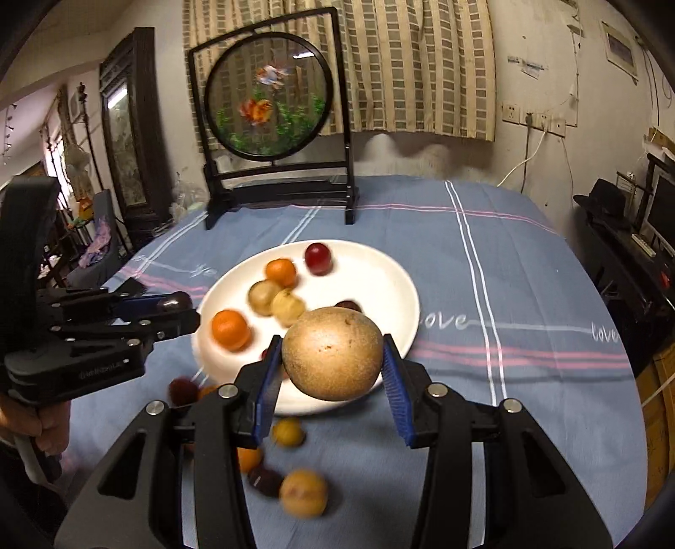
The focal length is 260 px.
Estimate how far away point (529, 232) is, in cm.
38.0
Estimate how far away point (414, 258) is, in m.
0.371
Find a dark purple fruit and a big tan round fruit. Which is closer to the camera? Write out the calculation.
Dark purple fruit: at (265, 481), depth ≈ 14.1 cm
Big tan round fruit: at (331, 351), depth ≈ 9.8 cm
Compare the depths: 9.8 < 14.1
Closer to the camera: big tan round fruit
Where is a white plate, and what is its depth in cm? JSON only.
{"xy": [364, 275], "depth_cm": 34.0}
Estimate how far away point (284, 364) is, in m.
0.108
